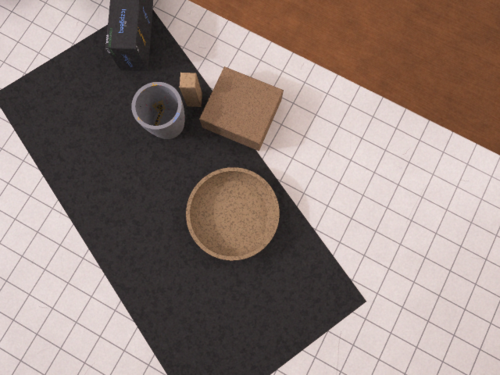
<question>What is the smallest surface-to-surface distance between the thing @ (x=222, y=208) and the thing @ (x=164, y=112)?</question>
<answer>5.9 centimeters</answer>
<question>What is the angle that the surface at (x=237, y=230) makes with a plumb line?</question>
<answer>90°</answer>
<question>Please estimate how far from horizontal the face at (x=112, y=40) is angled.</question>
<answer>0°</answer>
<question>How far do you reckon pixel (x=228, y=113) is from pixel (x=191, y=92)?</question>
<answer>4.6 centimeters</answer>
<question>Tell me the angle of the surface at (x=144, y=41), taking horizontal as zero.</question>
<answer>90°</answer>
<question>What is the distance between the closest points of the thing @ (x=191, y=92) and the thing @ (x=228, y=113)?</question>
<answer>1.2 centimeters</answer>
